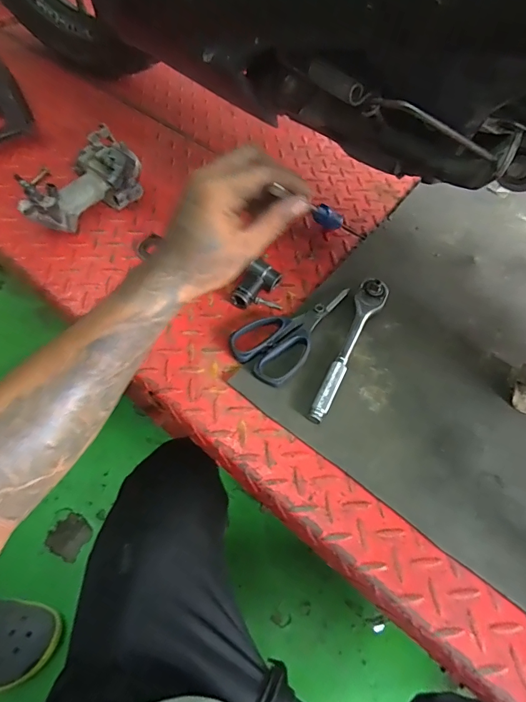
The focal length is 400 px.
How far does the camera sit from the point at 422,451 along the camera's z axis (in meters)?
0.398

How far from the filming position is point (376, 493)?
14.74 inches

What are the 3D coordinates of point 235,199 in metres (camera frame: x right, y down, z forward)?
(-0.020, -0.114, 0.298)

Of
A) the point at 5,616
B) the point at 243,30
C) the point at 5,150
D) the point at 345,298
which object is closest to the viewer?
the point at 243,30

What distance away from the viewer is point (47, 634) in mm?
744

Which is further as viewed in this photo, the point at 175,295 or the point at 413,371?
the point at 413,371

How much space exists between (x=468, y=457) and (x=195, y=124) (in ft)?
2.184

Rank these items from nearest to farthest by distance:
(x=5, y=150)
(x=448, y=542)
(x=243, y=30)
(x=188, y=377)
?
(x=243, y=30) → (x=448, y=542) → (x=188, y=377) → (x=5, y=150)

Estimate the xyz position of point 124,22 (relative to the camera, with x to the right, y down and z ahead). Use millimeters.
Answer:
(-157, -375, 442)

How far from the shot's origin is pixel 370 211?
0.593 m

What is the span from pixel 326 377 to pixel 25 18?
0.897 m

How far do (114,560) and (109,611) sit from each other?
52 mm

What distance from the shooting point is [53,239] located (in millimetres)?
517

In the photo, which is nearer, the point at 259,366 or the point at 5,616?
the point at 259,366

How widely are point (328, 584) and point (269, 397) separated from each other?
0.613m

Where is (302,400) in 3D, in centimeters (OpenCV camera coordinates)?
(4.0, 4.9, 41.1)

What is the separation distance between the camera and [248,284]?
0.472 metres

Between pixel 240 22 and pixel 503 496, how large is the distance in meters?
0.463

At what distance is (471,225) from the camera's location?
59.0 cm

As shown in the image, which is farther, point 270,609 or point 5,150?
point 270,609

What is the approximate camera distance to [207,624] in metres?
0.514

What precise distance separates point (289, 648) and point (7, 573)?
547 millimetres

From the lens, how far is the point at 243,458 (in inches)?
15.20
